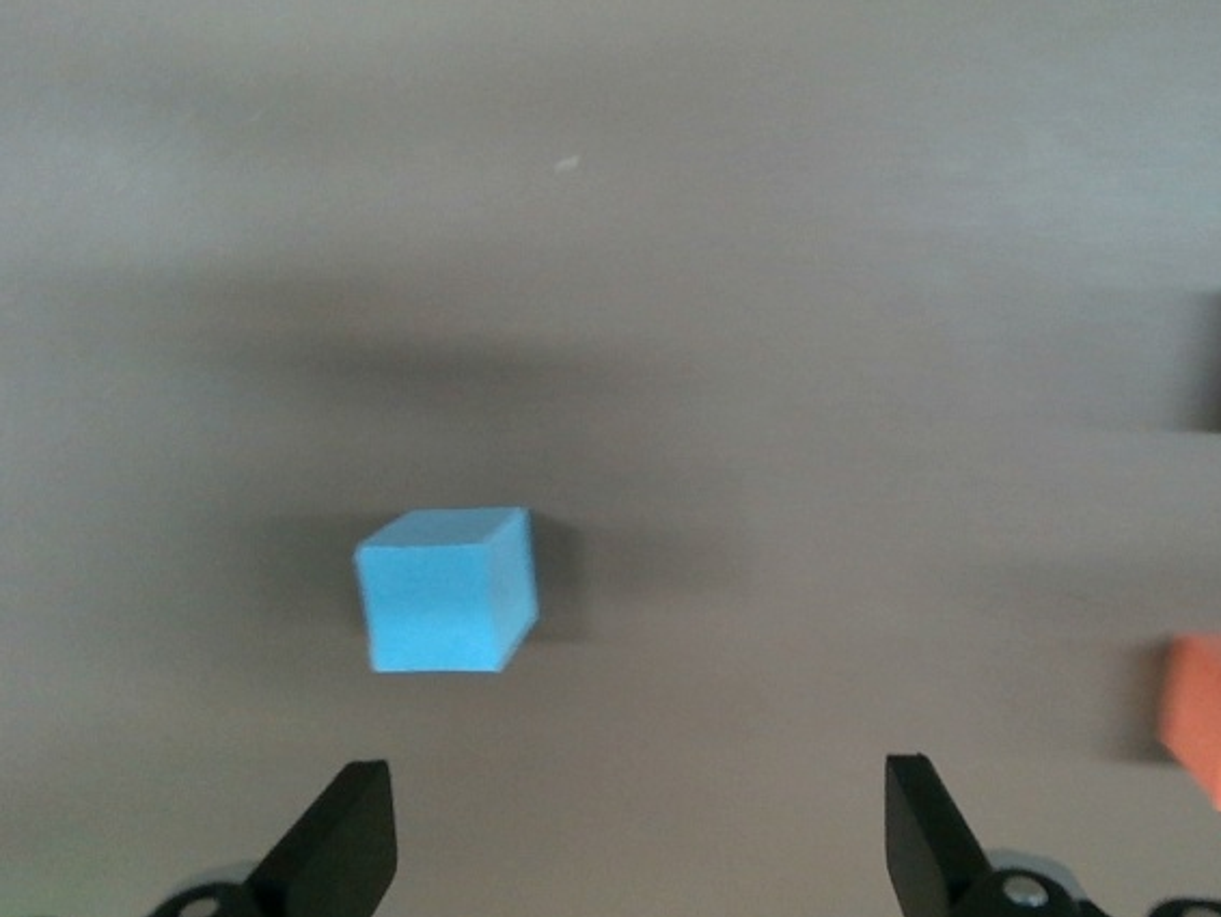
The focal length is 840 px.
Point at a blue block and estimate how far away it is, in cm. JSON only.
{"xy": [447, 575], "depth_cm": 35.7}
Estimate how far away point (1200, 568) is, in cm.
38.7
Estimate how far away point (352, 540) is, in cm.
42.3
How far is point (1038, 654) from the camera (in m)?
0.404
